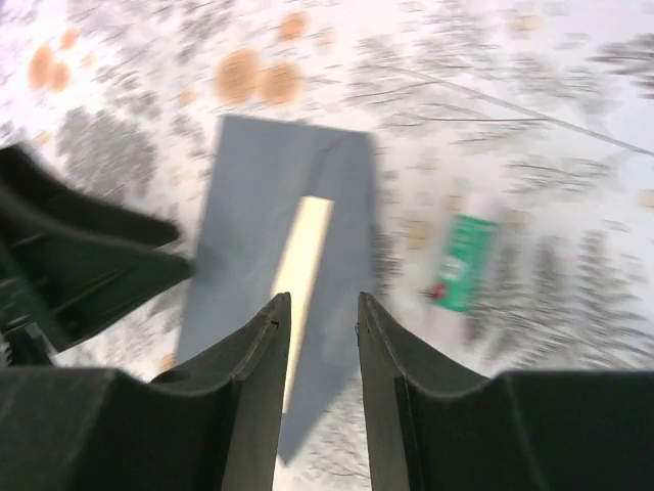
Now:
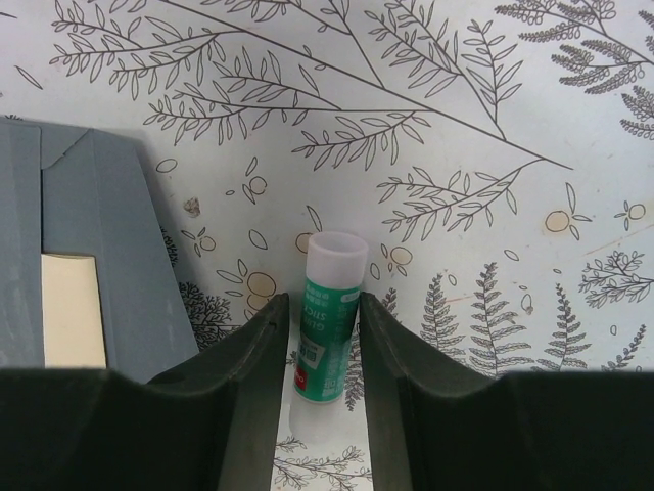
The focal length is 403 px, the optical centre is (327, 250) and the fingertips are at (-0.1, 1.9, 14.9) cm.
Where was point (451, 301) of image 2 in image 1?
[559, 259]
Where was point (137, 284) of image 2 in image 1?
[349, 220]
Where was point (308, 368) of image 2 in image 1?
[447, 281]
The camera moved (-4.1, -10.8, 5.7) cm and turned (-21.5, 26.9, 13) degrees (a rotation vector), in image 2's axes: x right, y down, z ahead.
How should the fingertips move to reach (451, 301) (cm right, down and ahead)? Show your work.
Match in image 1: (559, 259)
Lens distortion: small
Without the rotation = (559, 259) rotated by (21.5, -26.9, -13) degrees = (336, 80)
Parallax in y = 80 − 301 = -221 px
Pixels from centre = 80 − 250 = -170 px
Depth = (focal length × move down − pixels from centre × move ahead) / parallax = (403 × (-10.8) − (-170) × 5.7) / (-221) = (-4352.4 − (-969)) / (-221) = -3383.4 / (-221) = 15.3 cm
Right of the camera = (x − centre x) × depth / focal length = (451 − 327) × 15.3 / 403 = 4.7 cm
Down from the camera = (y − centre y) × depth / focal length = (301 − 250) × 15.3 / 403 = 1.9 cm
From the fingertips = (right, down, depth) − fingertips = (4.7, 1.9, 15.3) − (-0.1, 1.9, 14.9) = (4.8, 0.0, 0.4) cm
Would closing now pinch that exact spot? maybe
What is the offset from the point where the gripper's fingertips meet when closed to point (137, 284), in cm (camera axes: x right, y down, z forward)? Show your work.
Match in image 1: (349, 220)
Lens distortion: small
Without the rotation = (349, 220) rotated by (21.5, -26.9, -13) degrees = (110, 62)
Parallax in y = 62 − 284 = -222 px
Pixels from centre = 62 − 250 = -188 px
Depth = (focal length × move down − pixels from centre × move ahead) / parallax = (403 × (-10.8) − (-188) × 5.7) / (-222) = (-4352.4 − (-1071.6)) / (-222) = -3280.8 / (-222) = 14.8 cm
Right of the camera = (x − centre x) × depth / focal length = (137 − 327) × 14.8 / 403 = -7.0 cm
Down from the camera = (y − centre y) × depth / focal length = (284 − 250) × 14.8 / 403 = 1.2 cm
From the fingertips = (right, down, depth) − fingertips = (-7.0, 1.2, 14.8) − (-0.1, 1.9, 14.9) = (-6.9, -0.7, -0.1) cm
Would closing now pinch that exact spot? no
